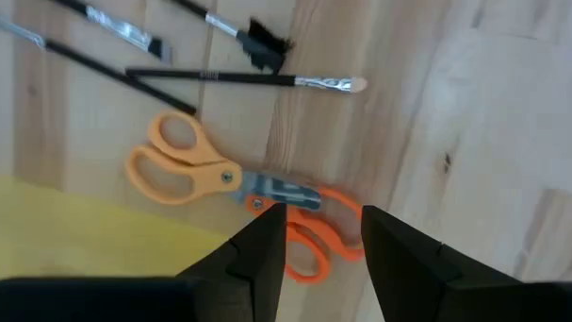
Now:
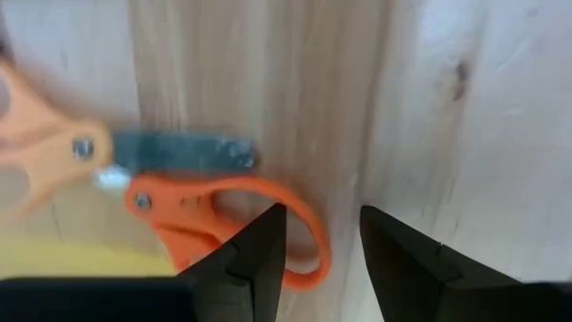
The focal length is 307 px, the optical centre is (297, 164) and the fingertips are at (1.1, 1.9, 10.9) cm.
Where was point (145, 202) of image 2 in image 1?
[259, 204]
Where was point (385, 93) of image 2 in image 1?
[406, 164]
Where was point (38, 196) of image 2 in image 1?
[197, 197]
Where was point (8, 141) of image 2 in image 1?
[191, 163]
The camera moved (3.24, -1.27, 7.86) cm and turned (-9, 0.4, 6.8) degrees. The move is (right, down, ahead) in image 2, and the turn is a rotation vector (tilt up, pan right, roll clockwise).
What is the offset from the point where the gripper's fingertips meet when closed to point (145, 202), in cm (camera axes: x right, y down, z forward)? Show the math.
In image 1: (259, 204)
Lens distortion: small
With the camera's turn undone = (259, 204) rotated by (9, -0.4, -6.8) degrees = (259, 160)
Disparity in x = 259 - 145 = 114 px
Pixels from centre = 259 - 297 = -38 px
Depth = (focal length * move right - pixels from centre * move ahead) / disparity = (307 * 3.24 - (-38) * 7.86) / 114 = (994.68 - (-298.68)) / 114 = 1293.36 / 114 = 11.3 cm
Right of the camera = (x - centre x) * depth / focal length = (145 - 297) * 11.3 / 307 = -5.6 cm
Down from the camera = (y - centre y) * depth / focal length = (202 - 164) * 11.3 / 307 = 1.4 cm
Offset = (right, down, depth) - fingertips = (-5.6, 1.4, 11.3) - (1.1, 1.9, 10.9) = (-6.7, -0.5, 0.4) cm
Between the fingers? no
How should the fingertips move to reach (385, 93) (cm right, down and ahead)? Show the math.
In image 1: (406, 164)
Lens distortion: small
With the camera's turn undone = (406, 164) rotated by (9, -0.4, -6.8) degrees = (402, 102)
Disparity in x = 402 - 385 = 17 px
Pixels from centre = 402 - 297 = 105 px
Depth = (focal length * move right - pixels from centre * move ahead) / disparity = (307 * 3.24 - 105 * 7.86) / 17 = (994.68 - 825.3) / 17 = 169.38 / 17 = 10.0 cm
Right of the camera = (x - centre x) * depth / focal length = (385 - 297) * 10.0 / 307 = 2.9 cm
Down from the camera = (y - centre y) * depth / focal length = (93 - 164) * 10.0 / 307 = -2.3 cm
Offset = (right, down, depth) - fingertips = (2.9, -2.3, 10.0) - (1.1, 1.9, 10.9) = (1.8, -4.2, -0.9) cm
Between the fingers? no
